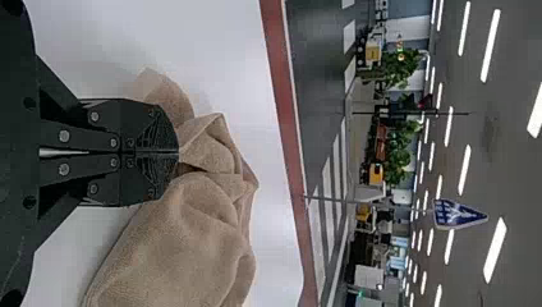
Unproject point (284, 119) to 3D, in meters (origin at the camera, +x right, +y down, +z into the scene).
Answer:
(0.140, -0.345, 2.924)

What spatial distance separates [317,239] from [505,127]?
136.08 inches

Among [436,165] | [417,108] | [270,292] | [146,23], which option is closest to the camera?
[146,23]

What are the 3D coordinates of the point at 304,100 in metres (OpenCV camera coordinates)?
(0.435, -0.670, 3.576)

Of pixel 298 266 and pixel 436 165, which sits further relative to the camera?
pixel 436 165

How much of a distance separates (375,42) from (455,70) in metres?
2.368

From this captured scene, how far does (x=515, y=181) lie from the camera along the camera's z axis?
390.7 cm

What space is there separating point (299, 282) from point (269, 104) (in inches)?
22.76

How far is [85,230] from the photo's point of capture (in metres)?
0.235

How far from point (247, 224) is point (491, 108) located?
6059 millimetres

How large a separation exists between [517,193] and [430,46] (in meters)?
11.446

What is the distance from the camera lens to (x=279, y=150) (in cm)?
64.1

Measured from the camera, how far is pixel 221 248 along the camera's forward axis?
0.325 meters

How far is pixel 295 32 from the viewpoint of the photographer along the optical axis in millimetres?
3138

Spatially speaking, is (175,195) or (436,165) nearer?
(175,195)

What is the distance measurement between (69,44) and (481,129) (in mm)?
6797

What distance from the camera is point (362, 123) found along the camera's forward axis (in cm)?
958.1

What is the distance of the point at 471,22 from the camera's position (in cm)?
647.2

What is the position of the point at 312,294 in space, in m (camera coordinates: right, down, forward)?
(0.674, 2.320, 4.485)

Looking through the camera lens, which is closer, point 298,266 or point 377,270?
point 298,266

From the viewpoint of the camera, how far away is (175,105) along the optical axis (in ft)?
0.926

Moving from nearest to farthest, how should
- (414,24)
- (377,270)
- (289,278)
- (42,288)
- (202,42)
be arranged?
(42,288) → (202,42) → (289,278) → (377,270) → (414,24)

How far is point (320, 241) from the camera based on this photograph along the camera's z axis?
4824mm
